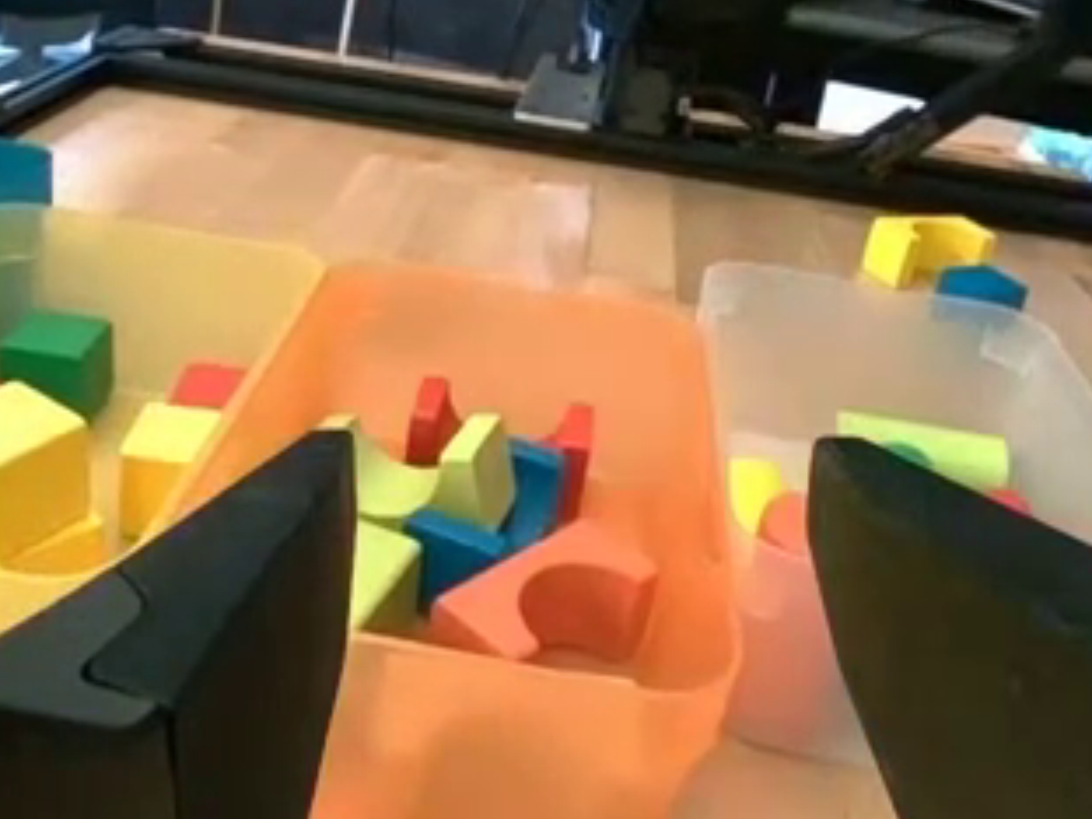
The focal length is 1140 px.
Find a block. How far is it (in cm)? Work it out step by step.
Location: (50, 355)
Endpoints: (10, 330), (115, 379)
Apparent span = √((115 - 10)² + (379 - 330)²) = 116 px
True span ≈ 3.9 cm
Distance from the camera = focal length · true span / apparent span = 1140 · 3.9 / 116 = 38.3 cm
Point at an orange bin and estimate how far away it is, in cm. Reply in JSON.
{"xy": [509, 768], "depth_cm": 24.1}
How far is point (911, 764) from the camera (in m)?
0.086
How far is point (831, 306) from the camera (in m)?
0.428
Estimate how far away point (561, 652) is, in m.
0.319
